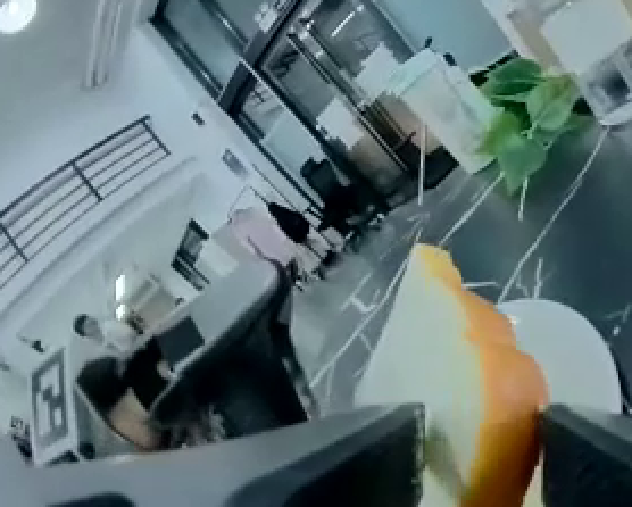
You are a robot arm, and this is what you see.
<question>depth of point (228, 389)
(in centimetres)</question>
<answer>20.6 cm</answer>
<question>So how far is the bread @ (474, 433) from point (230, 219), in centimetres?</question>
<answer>524.8 cm</answer>
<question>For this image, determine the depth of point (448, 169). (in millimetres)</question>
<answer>2154 mm</answer>
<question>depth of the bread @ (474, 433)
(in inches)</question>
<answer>3.4 in</answer>
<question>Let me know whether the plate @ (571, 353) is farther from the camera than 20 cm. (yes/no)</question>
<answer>No</answer>
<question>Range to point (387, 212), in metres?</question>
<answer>4.066 m</answer>
